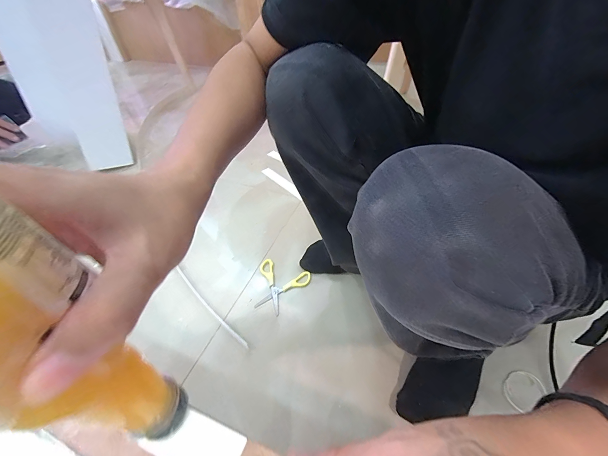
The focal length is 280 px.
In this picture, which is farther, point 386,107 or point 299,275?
point 299,275

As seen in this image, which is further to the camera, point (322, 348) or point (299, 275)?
point (299, 275)

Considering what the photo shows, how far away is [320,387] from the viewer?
0.429 metres

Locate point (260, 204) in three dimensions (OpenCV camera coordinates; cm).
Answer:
(-11.3, -6.2, 72.0)

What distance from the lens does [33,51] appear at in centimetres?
102.8

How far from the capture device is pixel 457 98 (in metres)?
0.242

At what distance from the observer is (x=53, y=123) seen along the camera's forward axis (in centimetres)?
121.8

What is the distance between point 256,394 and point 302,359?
3.42 inches

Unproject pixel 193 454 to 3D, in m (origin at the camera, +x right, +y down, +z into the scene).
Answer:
(-0.064, 0.131, 0.160)

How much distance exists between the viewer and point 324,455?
0.469ft

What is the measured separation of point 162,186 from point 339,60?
0.197 meters

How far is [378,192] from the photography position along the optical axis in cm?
16.3

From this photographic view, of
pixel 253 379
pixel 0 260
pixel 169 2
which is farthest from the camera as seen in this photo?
pixel 169 2

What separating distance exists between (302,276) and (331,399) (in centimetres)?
22.7

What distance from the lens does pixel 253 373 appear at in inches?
17.44

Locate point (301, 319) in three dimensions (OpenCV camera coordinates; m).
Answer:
(-0.005, 0.169, 0.512)

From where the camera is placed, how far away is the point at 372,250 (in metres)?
0.164

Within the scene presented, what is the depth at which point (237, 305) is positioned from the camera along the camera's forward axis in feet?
1.766

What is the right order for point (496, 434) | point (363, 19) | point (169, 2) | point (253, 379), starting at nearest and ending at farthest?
point (496, 434), point (363, 19), point (253, 379), point (169, 2)

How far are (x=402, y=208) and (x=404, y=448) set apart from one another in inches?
4.62

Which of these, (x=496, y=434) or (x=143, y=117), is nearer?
(x=496, y=434)

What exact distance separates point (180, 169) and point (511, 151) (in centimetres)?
25.1

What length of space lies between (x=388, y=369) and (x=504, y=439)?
35.0cm
